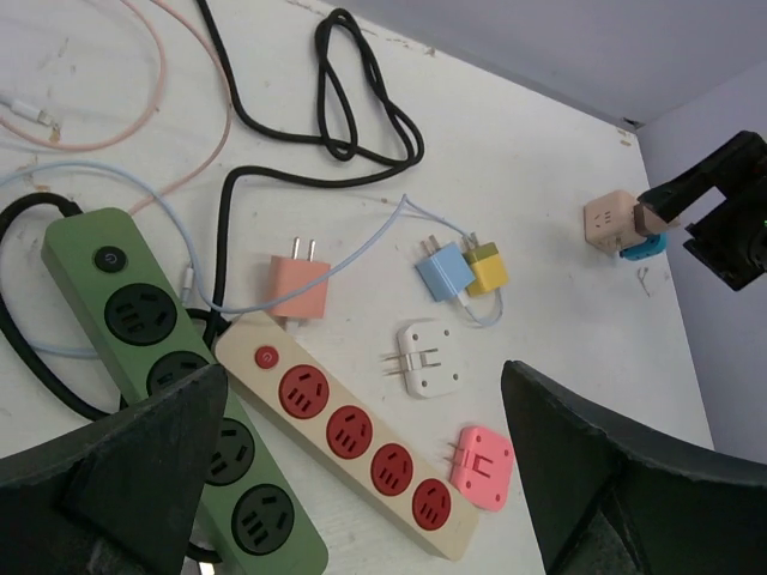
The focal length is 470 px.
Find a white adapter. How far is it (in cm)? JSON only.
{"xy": [429, 365], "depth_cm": 40.6}
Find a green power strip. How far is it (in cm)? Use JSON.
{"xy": [100, 260], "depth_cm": 25.6}
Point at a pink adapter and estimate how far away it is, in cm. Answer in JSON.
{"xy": [483, 460], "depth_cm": 40.7}
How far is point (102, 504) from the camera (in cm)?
8.1
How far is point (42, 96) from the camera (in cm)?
30.3
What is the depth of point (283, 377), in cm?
31.1
